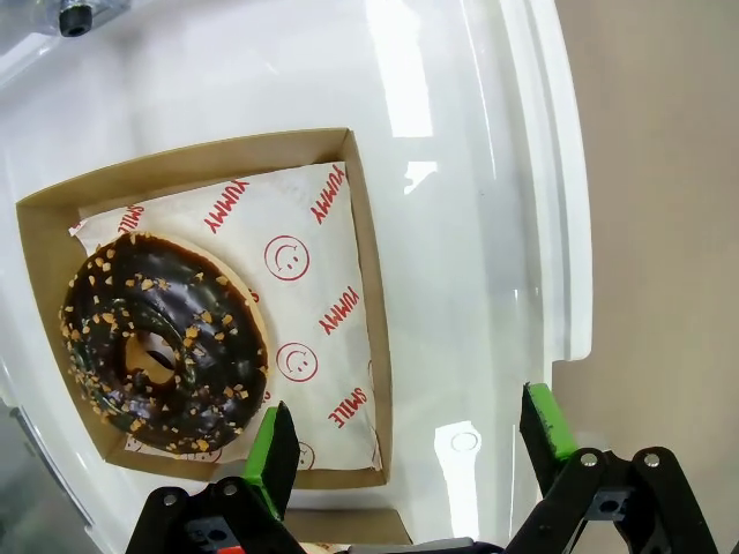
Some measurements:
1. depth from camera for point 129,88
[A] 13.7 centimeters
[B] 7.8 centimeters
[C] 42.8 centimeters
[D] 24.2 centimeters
A
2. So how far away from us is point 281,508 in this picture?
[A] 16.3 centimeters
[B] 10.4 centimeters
B
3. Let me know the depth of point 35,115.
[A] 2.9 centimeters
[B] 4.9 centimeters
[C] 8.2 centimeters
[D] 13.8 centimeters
D
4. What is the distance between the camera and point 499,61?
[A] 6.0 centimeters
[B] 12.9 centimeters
B
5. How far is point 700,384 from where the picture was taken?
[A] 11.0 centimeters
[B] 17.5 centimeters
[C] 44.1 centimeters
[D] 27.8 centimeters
B
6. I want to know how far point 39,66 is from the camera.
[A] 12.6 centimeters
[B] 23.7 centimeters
A
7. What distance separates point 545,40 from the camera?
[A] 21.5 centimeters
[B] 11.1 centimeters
B
